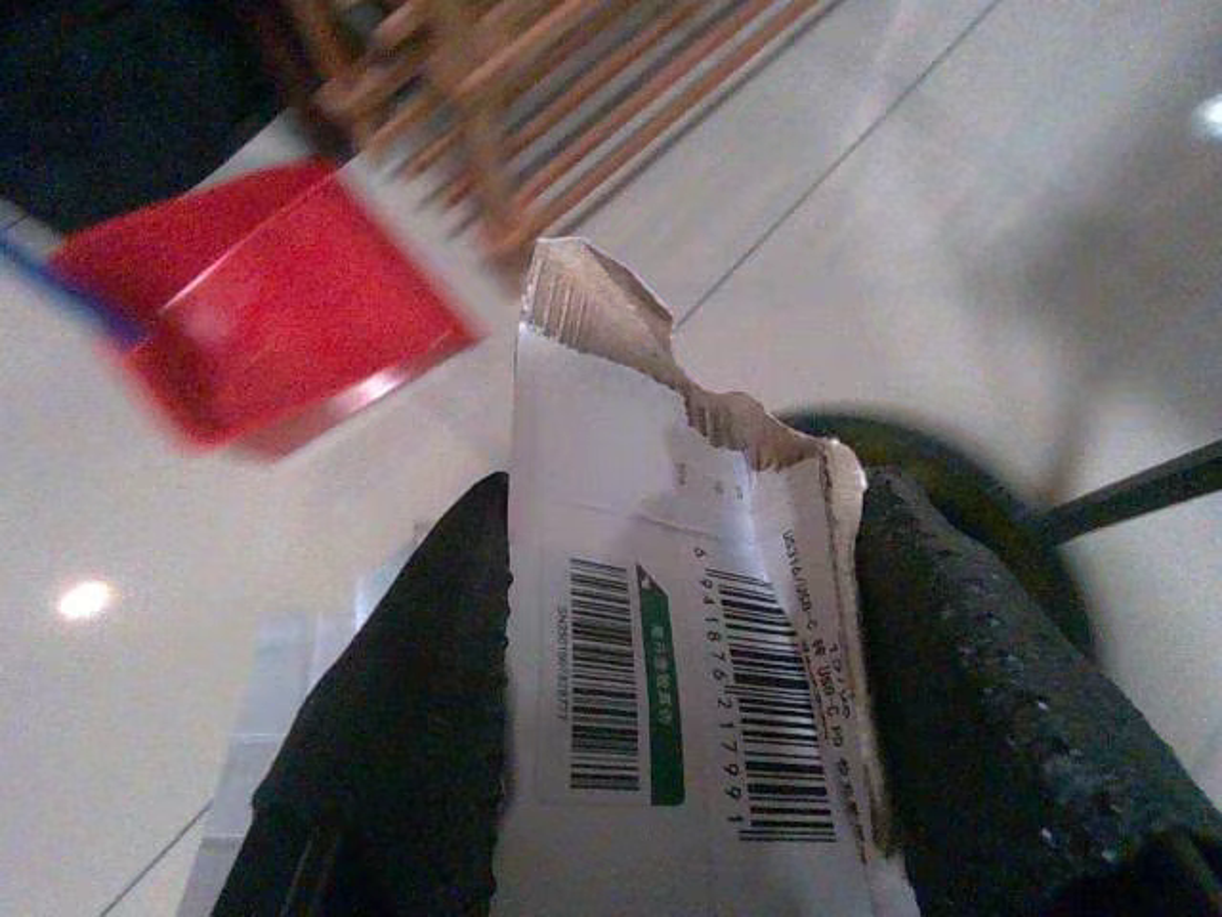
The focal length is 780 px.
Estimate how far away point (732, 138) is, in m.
0.744
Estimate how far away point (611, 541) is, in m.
0.094
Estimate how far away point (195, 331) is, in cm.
67.3
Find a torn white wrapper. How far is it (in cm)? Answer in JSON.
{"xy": [697, 774], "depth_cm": 7.8}
